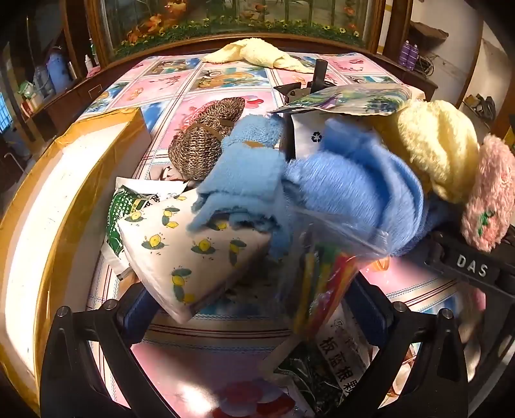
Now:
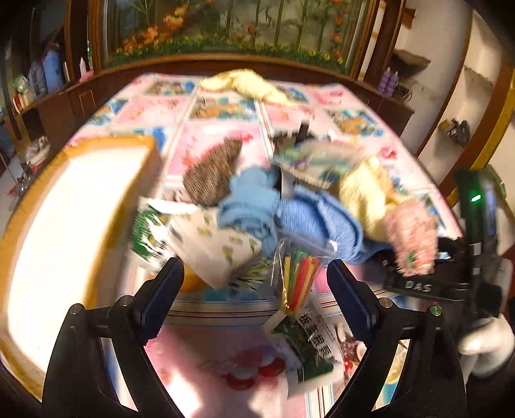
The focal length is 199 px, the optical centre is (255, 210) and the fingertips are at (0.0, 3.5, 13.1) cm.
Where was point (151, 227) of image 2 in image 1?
[121, 214]
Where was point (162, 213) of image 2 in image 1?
[139, 195]
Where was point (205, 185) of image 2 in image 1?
[189, 152]
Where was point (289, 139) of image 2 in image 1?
[303, 89]
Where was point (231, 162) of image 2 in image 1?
[227, 123]
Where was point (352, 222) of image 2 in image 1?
[410, 183]
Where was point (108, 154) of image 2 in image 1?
[95, 137]
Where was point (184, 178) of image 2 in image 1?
[168, 148]
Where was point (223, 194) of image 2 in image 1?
[212, 161]
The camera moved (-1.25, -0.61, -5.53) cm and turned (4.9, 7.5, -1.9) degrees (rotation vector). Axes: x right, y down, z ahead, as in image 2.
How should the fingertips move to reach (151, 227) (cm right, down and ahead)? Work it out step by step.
Match in image 1: (121, 214)
Lens distortion: too large to triangulate
Depth ≈ 15.6 cm
Right of the camera ≈ -9.1 cm
Down from the camera ≈ 1.4 cm
From the fingertips = (right, down, depth) - fingertips = (-9.1, 1.4, 15.6) - (0.0, 3.5, 13.1) = (-9.1, -2.1, 2.5) cm
Is that point where the fingertips would close? no
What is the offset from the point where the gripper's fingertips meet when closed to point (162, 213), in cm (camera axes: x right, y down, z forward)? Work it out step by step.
Match in image 1: (139, 195)
Lens distortion: too large to triangulate
Depth ≈ 16.7 cm
Right of the camera ≈ -8.4 cm
Down from the camera ≈ 0.3 cm
From the fingertips = (right, down, depth) - fingertips = (-8.4, 0.3, 16.7) - (0.0, 3.5, 13.1) = (-8.4, -3.2, 3.6) cm
Is that point where the fingertips would close? no
